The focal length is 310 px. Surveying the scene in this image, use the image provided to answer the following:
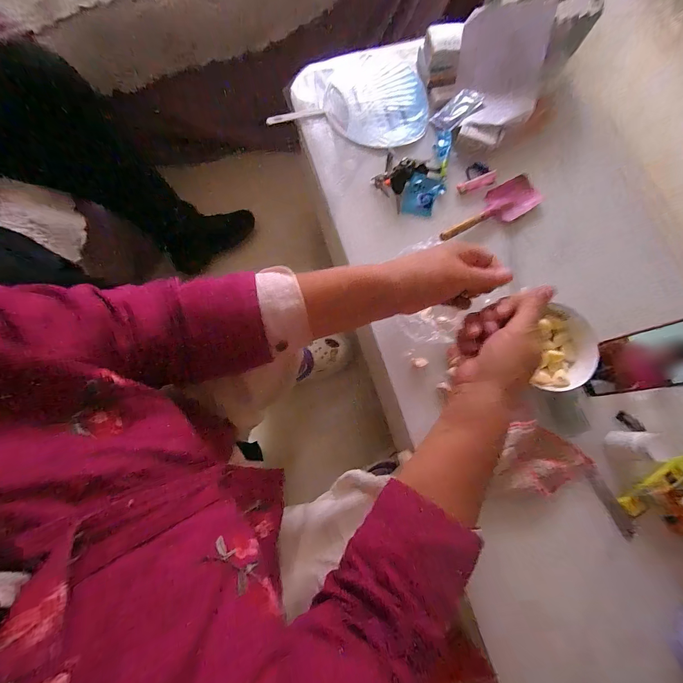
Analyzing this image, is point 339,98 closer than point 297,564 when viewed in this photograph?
No

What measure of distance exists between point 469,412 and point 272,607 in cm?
22.2

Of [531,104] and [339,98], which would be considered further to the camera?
[339,98]

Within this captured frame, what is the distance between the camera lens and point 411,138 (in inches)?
23.51

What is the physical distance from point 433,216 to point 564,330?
11.17 inches

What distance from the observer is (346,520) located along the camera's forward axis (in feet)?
1.272

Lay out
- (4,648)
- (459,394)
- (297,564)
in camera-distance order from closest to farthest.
(4,648)
(459,394)
(297,564)

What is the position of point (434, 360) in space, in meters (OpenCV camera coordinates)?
(0.147, 0.029, 0.495)

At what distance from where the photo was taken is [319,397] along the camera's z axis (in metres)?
0.823

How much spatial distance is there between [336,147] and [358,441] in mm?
633

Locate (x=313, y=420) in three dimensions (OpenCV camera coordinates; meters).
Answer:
(-0.073, 0.203, 0.806)

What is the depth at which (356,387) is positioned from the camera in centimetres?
81.0

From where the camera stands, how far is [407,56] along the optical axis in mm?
631

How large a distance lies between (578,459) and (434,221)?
44.1 centimetres

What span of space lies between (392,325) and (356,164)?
31.8 cm

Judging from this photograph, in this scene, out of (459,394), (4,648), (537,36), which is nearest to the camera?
(4,648)

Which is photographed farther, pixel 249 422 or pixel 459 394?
pixel 249 422

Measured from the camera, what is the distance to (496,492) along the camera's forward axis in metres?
0.452

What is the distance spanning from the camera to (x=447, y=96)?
60.6 centimetres

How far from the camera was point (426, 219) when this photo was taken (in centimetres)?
56.5

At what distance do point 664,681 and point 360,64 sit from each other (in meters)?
1.062

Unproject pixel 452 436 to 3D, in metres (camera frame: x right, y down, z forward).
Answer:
(0.107, 0.092, 0.302)

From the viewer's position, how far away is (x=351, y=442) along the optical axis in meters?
0.759
